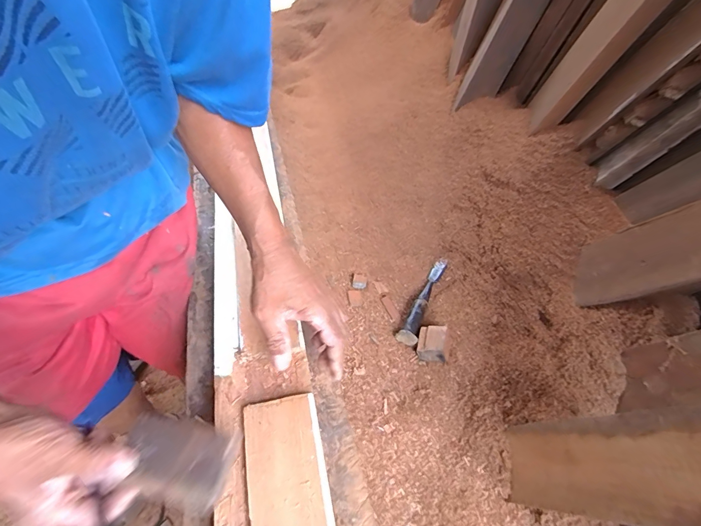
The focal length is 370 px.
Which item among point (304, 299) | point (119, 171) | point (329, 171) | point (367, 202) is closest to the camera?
point (119, 171)

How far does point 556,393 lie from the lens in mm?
582

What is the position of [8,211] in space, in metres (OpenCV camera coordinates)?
(-0.228, -0.034, 0.246)

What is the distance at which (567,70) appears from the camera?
73.8 centimetres

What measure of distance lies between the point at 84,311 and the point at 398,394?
521 millimetres

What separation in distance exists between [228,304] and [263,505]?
234 mm

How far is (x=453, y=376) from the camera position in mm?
714

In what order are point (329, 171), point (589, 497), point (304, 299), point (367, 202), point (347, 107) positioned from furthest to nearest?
point (347, 107) → point (329, 171) → point (367, 202) → point (589, 497) → point (304, 299)

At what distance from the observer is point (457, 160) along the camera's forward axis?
0.886 meters

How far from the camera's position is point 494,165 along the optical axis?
2.662 feet

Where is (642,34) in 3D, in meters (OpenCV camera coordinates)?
(0.461, -0.360, 0.584)

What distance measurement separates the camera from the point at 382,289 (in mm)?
823

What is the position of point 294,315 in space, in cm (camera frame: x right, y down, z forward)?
(-5.9, 5.6, 38.9)

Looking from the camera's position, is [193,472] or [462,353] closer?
[193,472]

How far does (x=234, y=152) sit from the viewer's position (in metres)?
0.387

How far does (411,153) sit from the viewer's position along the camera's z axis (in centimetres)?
96.7

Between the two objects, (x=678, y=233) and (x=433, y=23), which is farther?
(x=433, y=23)

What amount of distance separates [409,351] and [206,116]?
21.73 inches

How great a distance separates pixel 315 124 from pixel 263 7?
0.926 meters

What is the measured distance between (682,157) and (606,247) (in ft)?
0.583

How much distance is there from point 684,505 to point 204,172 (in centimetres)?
57.3

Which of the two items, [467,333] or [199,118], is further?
[467,333]

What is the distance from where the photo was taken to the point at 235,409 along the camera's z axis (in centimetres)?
38.8
